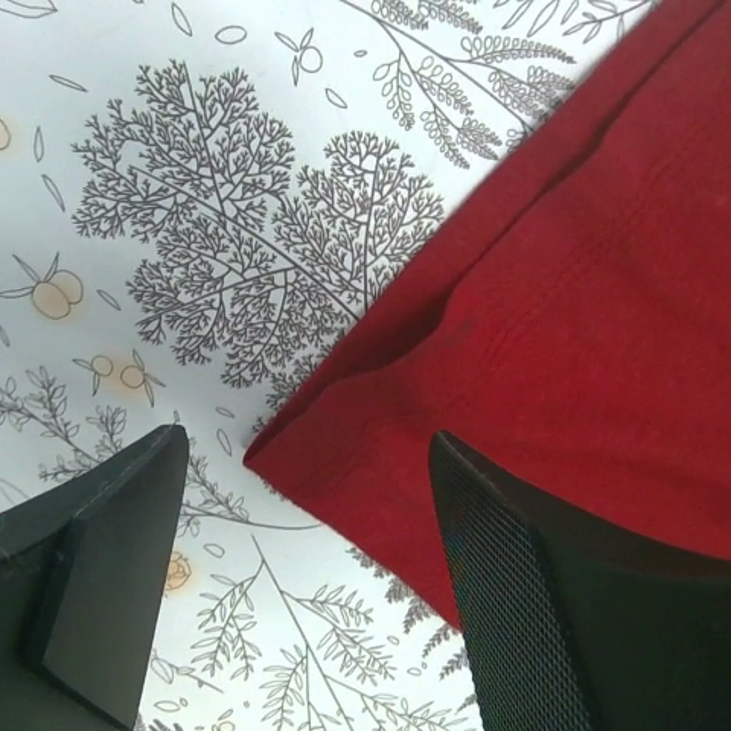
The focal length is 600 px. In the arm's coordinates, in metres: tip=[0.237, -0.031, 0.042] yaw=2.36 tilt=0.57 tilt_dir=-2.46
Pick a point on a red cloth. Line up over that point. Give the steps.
Red cloth: pixel (599, 323)
Where the gripper would land: (298, 409)
Error right in the picture ≈ 0.085 m
Error up in the picture ≈ 0.024 m
Picture right, in the arm's axes = (cos(yaw), sin(yaw)) = (cos(2.36), sin(2.36)) = (-0.710, 0.704)
Picture up, in the arm's axes = (-sin(yaw), cos(yaw)) = (-0.704, -0.710)
Move = error right × picture right + error up × picture up = 0.085 × (-0.710, 0.704) + 0.024 × (-0.704, -0.710) = (-0.077, 0.043) m
Target = tip + move = (0.237, -0.031) + (-0.077, 0.043) = (0.160, 0.012) m
Length of the move = √((-0.077)² + 0.043²) = 0.088 m
Lined up already (within 0.02 m)? 0.088 ≥ 0.02, so no
